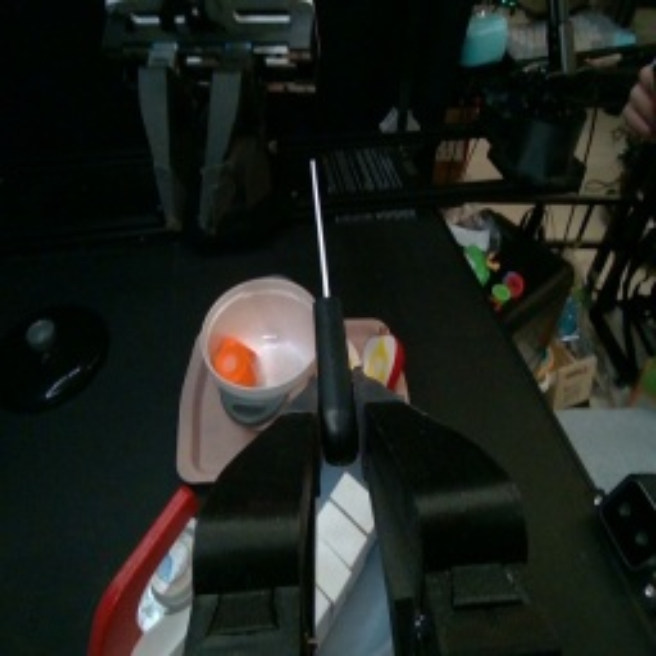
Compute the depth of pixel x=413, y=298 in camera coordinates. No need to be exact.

approx. 47 centimetres

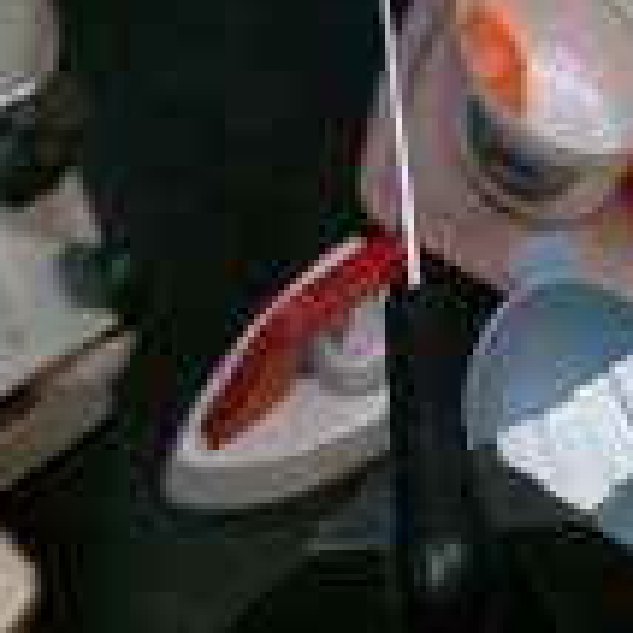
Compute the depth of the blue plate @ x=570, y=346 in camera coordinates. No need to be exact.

approx. 42 centimetres

